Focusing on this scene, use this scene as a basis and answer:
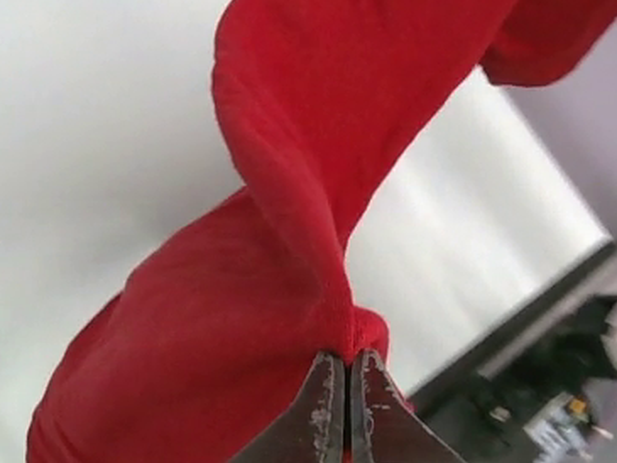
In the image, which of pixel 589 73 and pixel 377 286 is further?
pixel 589 73

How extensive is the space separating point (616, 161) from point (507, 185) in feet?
0.574

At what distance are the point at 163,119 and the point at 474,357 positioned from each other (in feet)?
1.426

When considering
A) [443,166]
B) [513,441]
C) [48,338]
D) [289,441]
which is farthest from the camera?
[443,166]

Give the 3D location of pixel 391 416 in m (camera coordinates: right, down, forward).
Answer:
(0.013, 0.028, 0.098)

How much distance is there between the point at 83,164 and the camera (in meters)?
0.673

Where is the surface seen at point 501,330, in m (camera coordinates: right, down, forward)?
(0.232, 0.119, 0.777)

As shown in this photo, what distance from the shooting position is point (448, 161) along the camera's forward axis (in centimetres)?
86.1

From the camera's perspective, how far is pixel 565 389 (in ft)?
2.307

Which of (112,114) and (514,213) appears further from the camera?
(514,213)

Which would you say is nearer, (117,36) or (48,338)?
(48,338)

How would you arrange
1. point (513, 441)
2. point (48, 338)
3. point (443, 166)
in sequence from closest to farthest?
point (48, 338)
point (513, 441)
point (443, 166)

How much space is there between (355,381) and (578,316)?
60.8 cm

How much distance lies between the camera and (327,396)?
0.109 meters

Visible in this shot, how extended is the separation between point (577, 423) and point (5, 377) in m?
0.612

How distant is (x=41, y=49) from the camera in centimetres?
71.0

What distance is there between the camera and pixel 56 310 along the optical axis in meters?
0.604

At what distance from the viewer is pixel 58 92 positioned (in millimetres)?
697

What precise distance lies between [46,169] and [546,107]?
686mm

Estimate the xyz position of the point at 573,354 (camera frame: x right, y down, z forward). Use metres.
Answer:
(0.271, 0.125, 0.651)

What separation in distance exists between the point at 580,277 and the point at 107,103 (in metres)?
0.621

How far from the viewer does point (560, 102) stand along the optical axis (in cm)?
94.7

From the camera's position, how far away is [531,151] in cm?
93.0
